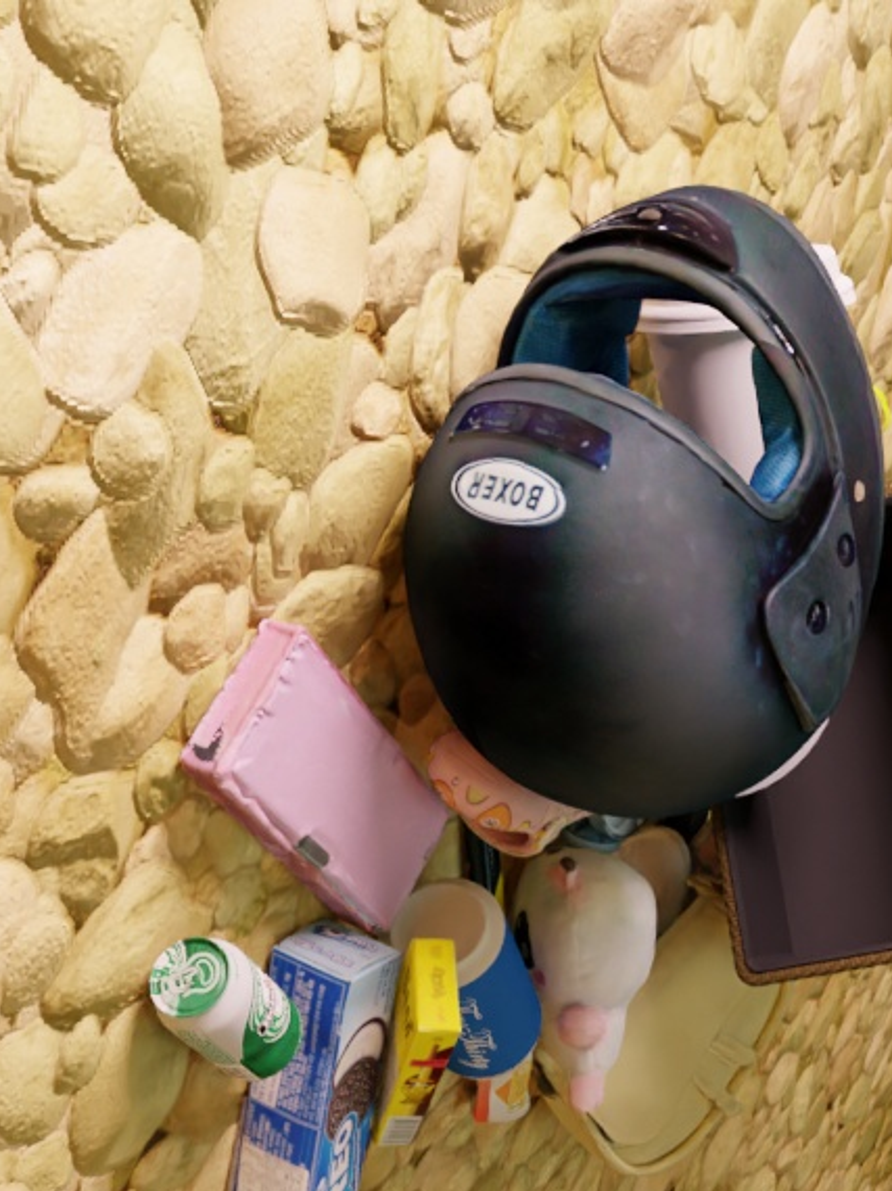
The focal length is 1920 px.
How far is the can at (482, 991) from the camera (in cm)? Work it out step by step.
Opposite edges: (429, 882), (512, 1071)
Real size ~ 13.0 cm
Size in pixels = sqrt((512 - 429)**2 + (1071 - 882)**2) = 206 px
Distance from the camera = focal length * real size / size in pixels = 1920 * 13.0 / 206 = 121.2 cm
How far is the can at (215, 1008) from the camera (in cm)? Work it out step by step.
Opposite edges: (159, 954), (288, 1064)
Real size ~ 8.9 cm
Size in pixels = sqrt((288 - 159)**2 + (1064 - 954)**2) = 170 px
Distance from the camera = focal length * real size / size in pixels = 1920 * 8.9 / 170 = 100.5 cm
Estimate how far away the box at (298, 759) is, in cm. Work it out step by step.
Opposite edges: (224, 683), (423, 870)
Real size ~ 14.7 cm
Size in pixels = sqrt((423 - 224)**2 + (870 - 683)**2) = 273 px
Distance from the camera = focal length * real size / size in pixels = 1920 * 14.7 / 273 = 103.4 cm
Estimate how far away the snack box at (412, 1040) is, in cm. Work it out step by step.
Opposite edges: (438, 937), (407, 1144)
Real size ~ 12.3 cm
Size in pixels = sqrt((438 - 407)**2 + (1144 - 937)**2) = 209 px
Distance from the camera = focal length * real size / size in pixels = 1920 * 12.3 / 209 = 113.0 cm
